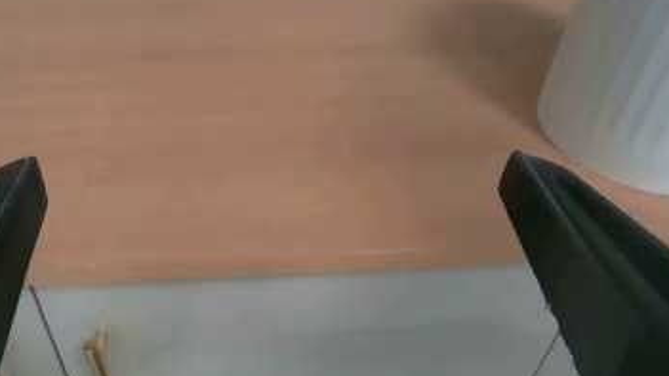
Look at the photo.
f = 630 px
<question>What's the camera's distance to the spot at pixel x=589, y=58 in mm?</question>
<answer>463</answer>
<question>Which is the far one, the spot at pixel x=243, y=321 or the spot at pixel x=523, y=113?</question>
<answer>spot at pixel x=523, y=113</answer>
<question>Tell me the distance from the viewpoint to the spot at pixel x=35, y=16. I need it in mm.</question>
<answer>617</answer>
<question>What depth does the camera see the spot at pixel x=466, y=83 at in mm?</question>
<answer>576</answer>
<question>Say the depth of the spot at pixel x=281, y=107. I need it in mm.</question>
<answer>523</answer>
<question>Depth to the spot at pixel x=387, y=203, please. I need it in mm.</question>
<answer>447</answer>
